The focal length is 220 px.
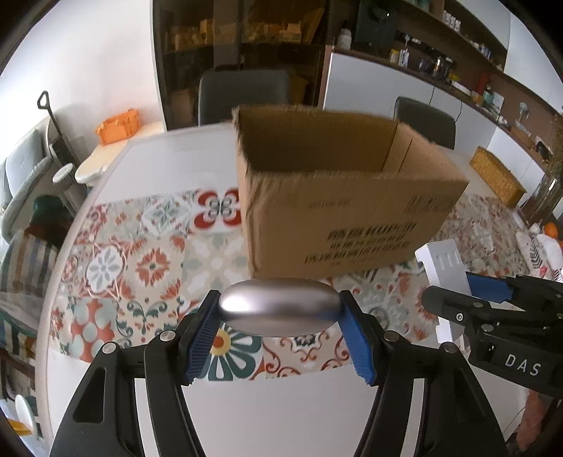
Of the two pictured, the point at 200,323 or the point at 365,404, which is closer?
the point at 200,323

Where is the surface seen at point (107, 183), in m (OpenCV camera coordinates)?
(-0.383, -0.124, 0.358)

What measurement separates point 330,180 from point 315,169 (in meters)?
0.172

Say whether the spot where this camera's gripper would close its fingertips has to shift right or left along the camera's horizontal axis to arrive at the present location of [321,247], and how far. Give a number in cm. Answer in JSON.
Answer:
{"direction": "right", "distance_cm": 3.7}

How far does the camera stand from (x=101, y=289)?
21.8 centimetres

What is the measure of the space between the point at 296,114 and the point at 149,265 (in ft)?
0.873

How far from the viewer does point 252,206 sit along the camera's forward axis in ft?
0.456

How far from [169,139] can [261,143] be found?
0.374 m

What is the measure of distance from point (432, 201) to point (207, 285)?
0.850ft

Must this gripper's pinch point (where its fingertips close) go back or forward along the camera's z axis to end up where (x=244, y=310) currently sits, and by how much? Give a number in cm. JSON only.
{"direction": "back", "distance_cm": 3.9}

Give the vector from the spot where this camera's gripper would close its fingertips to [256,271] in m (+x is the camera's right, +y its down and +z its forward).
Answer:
(-0.022, -0.003, 0.076)

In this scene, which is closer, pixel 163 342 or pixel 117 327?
pixel 163 342

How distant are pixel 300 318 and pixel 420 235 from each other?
0.667 ft

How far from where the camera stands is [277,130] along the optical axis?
235mm

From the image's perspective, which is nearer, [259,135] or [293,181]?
[293,181]

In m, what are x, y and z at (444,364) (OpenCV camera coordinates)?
(0.059, 0.045, 0.050)

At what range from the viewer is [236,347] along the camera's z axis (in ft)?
0.655

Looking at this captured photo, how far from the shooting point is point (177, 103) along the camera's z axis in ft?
2.981

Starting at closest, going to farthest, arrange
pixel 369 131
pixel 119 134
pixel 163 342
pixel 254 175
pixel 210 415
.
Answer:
pixel 163 342 → pixel 254 175 → pixel 210 415 → pixel 369 131 → pixel 119 134

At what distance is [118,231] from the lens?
0.279 m

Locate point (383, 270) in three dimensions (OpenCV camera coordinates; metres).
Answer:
(0.140, 0.043, 0.266)

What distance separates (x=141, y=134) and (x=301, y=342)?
143.6 centimetres

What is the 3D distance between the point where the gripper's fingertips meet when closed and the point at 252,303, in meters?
0.040

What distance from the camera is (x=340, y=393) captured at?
0.564 ft

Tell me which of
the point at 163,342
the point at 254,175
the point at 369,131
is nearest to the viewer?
the point at 163,342

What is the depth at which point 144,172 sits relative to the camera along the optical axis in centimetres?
37.8

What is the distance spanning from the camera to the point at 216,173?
0.376 meters
